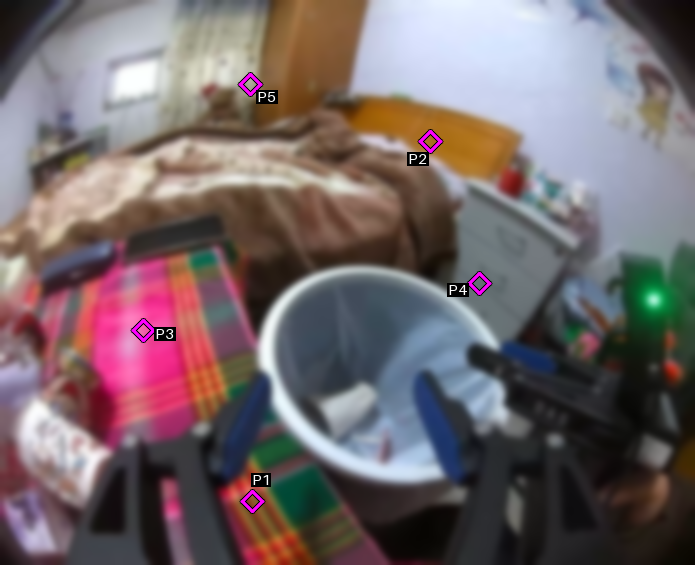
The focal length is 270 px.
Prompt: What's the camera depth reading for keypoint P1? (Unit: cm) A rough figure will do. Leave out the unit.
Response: 13

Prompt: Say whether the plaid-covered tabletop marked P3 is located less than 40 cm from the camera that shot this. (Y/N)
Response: Y

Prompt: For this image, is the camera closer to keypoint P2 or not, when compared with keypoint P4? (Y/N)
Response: N

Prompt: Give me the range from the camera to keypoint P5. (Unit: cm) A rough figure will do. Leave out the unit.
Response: 166

